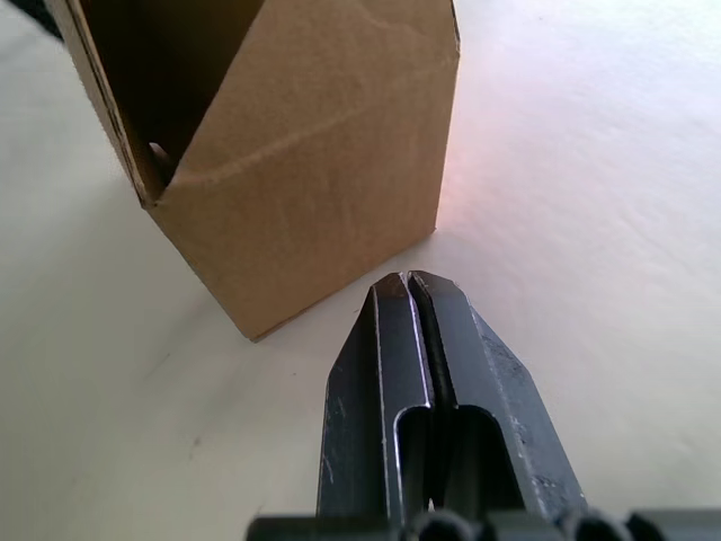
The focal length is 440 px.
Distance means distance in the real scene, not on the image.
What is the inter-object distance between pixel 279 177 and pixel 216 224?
0.053 feet

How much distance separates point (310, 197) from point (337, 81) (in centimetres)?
2.6

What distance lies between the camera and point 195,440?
0.112 metres

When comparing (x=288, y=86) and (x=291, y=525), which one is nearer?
(x=291, y=525)

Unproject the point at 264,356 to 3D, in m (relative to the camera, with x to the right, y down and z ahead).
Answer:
(-0.027, 0.024, 0.122)

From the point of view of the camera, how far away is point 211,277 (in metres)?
0.098

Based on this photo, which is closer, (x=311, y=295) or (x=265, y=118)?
(x=265, y=118)

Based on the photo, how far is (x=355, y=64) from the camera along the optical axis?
0.280 feet

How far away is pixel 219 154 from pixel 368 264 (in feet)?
0.187

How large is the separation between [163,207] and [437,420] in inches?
2.33

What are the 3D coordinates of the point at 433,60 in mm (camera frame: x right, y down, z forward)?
(15, -44, 93)

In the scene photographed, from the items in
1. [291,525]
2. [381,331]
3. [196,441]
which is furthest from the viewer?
[196,441]

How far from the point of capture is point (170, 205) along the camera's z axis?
80 millimetres

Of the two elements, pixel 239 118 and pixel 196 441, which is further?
pixel 196 441

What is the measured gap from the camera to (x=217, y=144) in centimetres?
7.9

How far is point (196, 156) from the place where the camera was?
7.6 centimetres

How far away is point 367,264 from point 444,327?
57 mm

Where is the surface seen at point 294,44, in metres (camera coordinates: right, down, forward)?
(-0.012, -0.039, 0.077)

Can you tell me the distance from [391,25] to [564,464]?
0.262ft

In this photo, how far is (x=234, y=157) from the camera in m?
0.083

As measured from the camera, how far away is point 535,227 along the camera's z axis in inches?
5.35

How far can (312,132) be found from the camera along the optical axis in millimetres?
90

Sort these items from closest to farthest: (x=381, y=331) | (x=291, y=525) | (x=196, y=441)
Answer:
(x=291, y=525)
(x=381, y=331)
(x=196, y=441)
